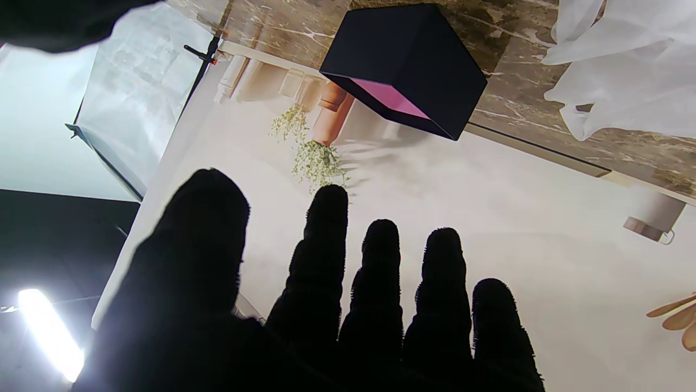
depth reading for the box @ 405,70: 0.255 m
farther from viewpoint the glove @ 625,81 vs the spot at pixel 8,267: the spot at pixel 8,267
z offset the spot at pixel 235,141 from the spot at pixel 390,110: 0.523 m
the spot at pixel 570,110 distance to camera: 0.281 m
